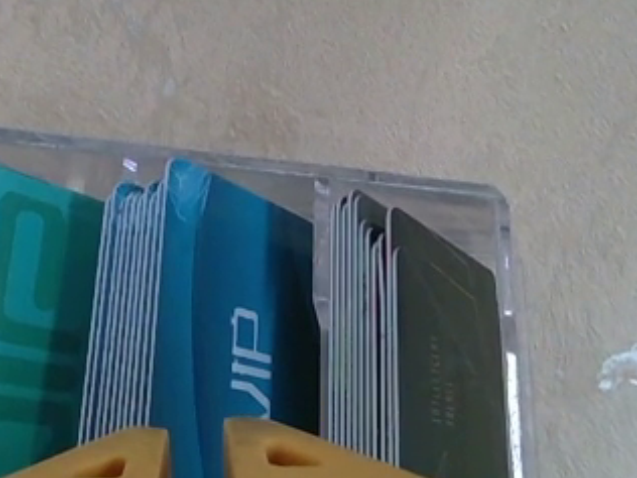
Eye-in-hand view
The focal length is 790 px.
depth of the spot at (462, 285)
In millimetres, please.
Approx. 142 millimetres.
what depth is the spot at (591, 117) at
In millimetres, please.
Approx. 205 millimetres.
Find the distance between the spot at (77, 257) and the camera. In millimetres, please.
Approx. 130 millimetres.
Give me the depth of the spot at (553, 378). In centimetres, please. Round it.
Approx. 19 centimetres.
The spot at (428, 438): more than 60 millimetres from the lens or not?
Yes.
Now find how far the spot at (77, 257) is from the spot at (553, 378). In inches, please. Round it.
Approx. 4 inches.
